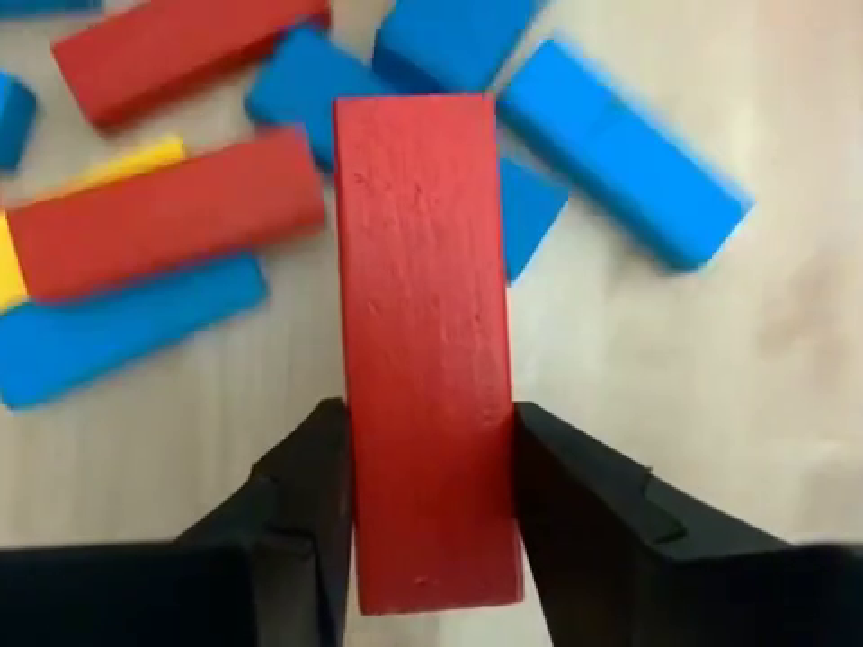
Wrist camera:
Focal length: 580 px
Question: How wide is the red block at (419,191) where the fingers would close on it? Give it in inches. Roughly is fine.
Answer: approx. 1 in

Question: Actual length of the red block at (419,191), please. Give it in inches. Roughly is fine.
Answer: approx. 3 in

